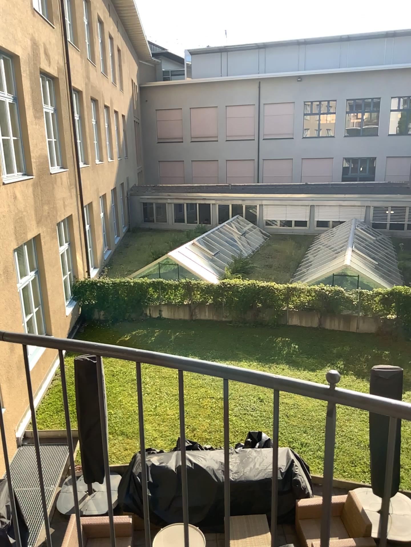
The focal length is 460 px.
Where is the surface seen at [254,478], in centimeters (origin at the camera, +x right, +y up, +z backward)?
(12, -53, -116)

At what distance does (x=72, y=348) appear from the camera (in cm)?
128

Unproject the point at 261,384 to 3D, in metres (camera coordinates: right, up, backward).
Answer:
(0.13, -0.26, -1.06)

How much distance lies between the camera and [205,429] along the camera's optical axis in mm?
1218

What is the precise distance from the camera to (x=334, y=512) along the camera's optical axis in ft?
3.49

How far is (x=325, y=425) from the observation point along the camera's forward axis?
3.35 feet

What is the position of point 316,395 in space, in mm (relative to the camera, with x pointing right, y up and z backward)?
(246, -276, -1016)

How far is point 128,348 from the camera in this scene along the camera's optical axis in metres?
1.28

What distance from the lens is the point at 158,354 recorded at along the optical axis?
1178 millimetres

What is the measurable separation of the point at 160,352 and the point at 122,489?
17.8 inches

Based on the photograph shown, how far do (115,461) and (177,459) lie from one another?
8.6 inches

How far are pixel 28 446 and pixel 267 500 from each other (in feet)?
2.66

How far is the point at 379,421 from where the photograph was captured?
0.94m

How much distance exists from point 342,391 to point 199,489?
1.70 feet

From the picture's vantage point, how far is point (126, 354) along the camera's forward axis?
1222 mm

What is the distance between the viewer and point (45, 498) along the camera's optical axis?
1.44 m
